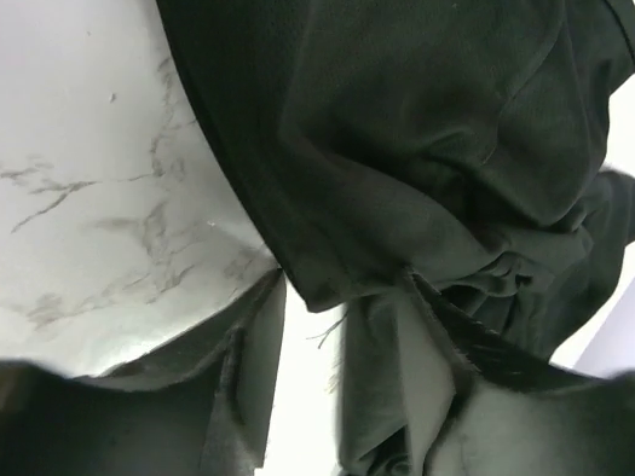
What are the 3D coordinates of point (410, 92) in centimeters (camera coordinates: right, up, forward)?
(2.8, 4.4, 13.9)

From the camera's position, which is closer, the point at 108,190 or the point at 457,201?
the point at 108,190

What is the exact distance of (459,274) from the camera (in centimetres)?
16.3

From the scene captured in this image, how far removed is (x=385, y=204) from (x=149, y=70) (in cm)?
7.3

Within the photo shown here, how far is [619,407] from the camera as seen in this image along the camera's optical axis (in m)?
0.032

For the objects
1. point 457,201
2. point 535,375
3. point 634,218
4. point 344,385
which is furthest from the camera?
point 634,218

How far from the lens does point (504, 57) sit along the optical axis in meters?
0.148

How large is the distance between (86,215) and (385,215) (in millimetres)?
79

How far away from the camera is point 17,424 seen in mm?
34

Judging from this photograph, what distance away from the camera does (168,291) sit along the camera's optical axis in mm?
128

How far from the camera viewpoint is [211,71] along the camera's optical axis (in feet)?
0.333

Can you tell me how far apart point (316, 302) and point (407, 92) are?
0.233 ft

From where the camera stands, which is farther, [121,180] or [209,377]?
[121,180]

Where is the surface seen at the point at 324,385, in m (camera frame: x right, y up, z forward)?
(0.003, -0.065, 0.210)

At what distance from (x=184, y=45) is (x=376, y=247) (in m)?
0.081

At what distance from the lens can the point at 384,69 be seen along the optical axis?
5.16 inches

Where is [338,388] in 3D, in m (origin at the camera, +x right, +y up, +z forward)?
(0.010, -0.069, 0.221)

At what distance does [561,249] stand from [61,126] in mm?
171

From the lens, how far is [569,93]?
166 mm

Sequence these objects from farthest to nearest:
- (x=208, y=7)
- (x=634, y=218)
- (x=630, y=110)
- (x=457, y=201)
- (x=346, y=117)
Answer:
(x=634, y=218) → (x=630, y=110) → (x=457, y=201) → (x=346, y=117) → (x=208, y=7)

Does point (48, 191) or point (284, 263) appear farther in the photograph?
point (284, 263)

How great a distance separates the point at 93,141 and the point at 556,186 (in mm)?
155

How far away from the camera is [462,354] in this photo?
83 millimetres
